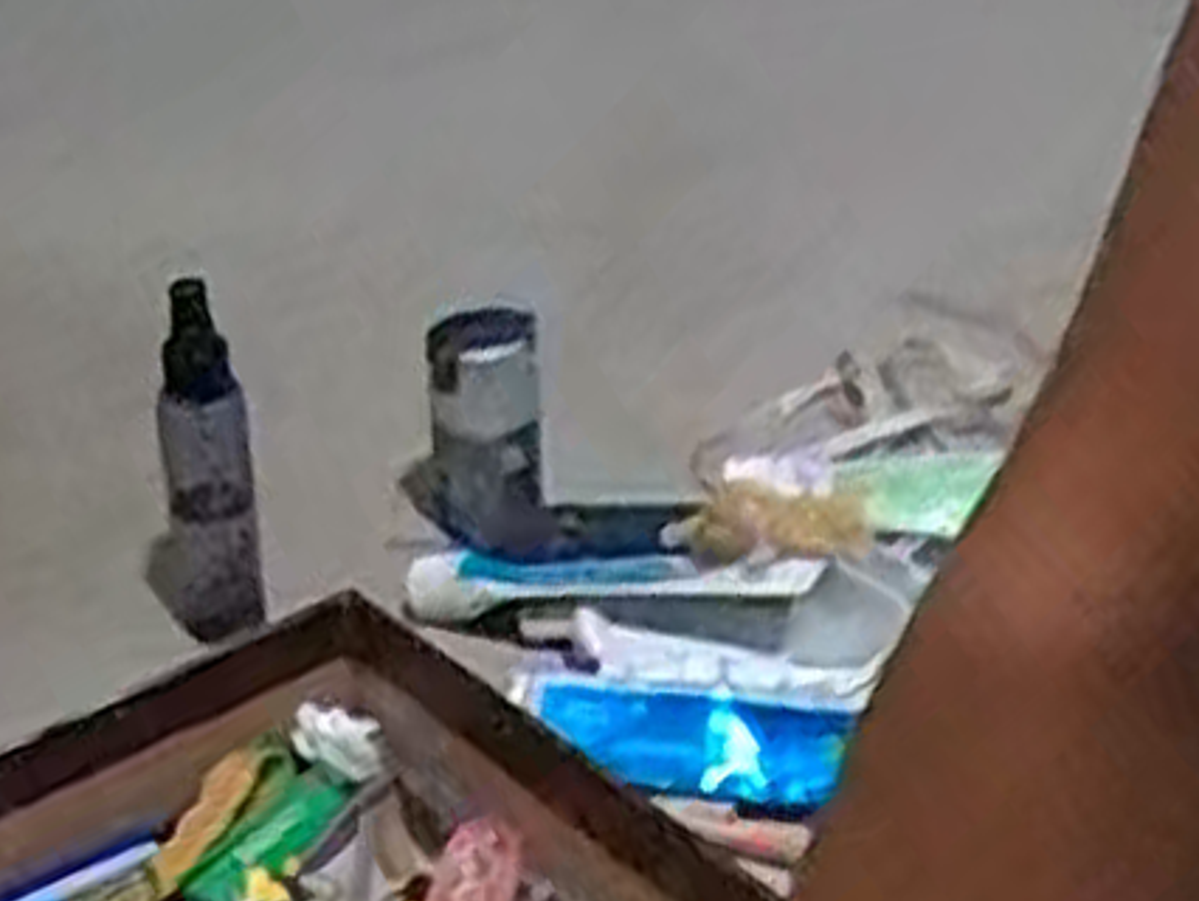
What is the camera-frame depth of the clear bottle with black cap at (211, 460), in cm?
80.8
